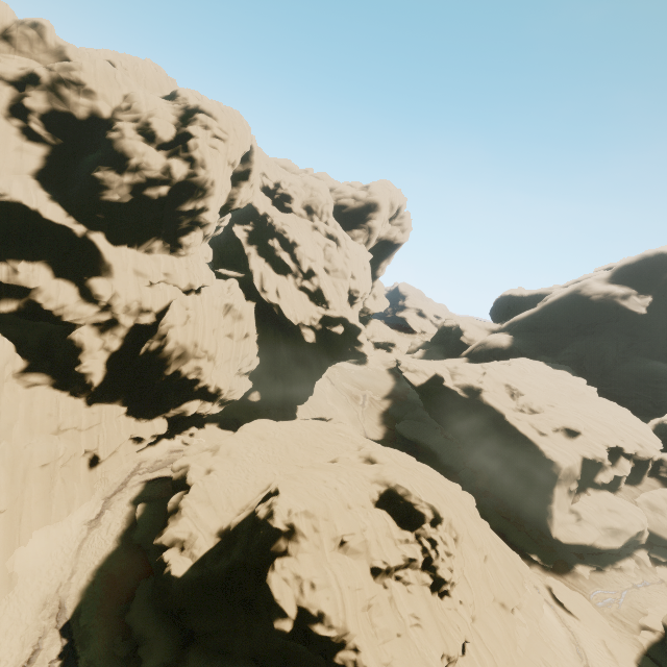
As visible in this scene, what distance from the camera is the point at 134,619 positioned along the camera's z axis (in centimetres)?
1967

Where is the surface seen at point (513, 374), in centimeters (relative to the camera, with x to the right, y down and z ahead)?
(2967, 679, 5503)

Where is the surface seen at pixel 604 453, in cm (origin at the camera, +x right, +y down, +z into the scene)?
(3358, 1489, 4125)

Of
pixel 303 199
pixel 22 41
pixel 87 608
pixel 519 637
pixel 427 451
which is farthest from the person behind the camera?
pixel 303 199

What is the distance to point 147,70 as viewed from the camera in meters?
50.2

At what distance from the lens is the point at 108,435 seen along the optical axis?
31219 millimetres

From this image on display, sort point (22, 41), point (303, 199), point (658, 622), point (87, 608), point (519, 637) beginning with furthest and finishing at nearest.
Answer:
point (303, 199) → point (22, 41) → point (658, 622) → point (519, 637) → point (87, 608)

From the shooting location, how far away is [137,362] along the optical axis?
32.7 meters

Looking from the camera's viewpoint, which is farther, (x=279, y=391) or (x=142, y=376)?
(x=279, y=391)

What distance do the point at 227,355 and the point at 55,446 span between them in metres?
20.1

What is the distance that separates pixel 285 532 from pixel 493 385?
4427cm

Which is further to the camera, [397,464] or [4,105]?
[4,105]

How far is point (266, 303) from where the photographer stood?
5269 centimetres

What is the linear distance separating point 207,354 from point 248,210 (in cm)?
3351

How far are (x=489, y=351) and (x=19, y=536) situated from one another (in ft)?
255

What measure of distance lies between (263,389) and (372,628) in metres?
37.0

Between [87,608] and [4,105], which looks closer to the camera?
[87,608]

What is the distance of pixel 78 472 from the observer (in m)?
28.9

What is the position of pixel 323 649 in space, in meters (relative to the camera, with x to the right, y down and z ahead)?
(-0.47, 14.87, 15.68)

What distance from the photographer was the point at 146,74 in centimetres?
4897

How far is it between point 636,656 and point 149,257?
187 feet

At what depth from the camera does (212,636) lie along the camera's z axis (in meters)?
18.4

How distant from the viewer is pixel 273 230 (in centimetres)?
5891
